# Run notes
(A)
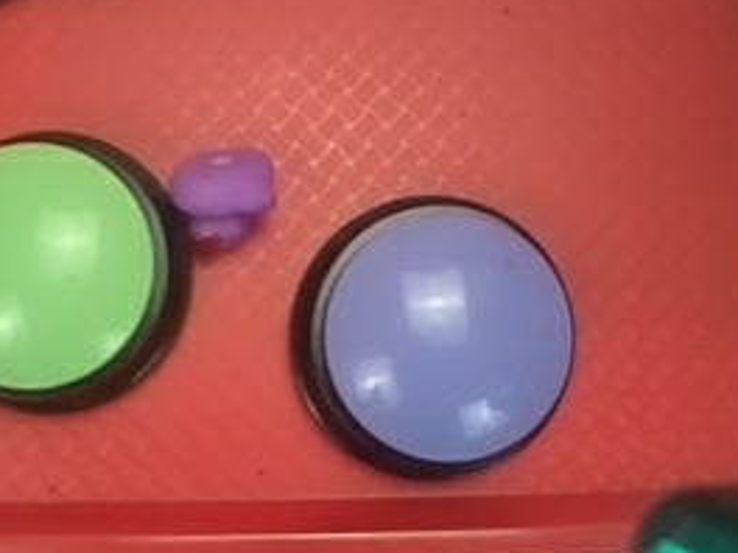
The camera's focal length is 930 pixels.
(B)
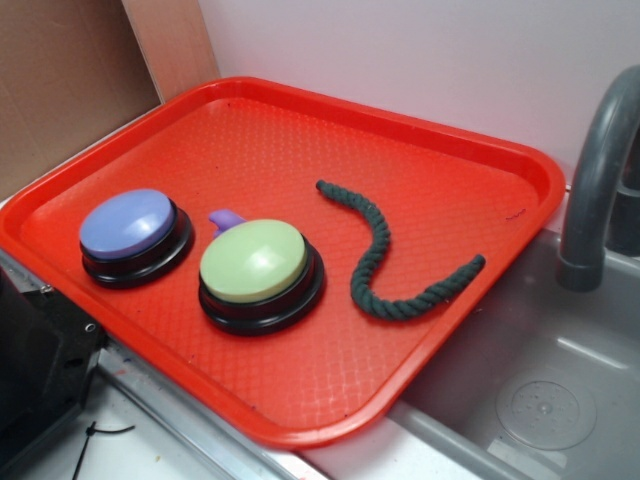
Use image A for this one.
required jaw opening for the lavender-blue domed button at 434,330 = 80 millimeters
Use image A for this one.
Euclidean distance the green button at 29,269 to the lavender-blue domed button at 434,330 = 117 millimeters
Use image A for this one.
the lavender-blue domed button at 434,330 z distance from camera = 269 millimeters
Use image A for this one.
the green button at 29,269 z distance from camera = 261 millimeters
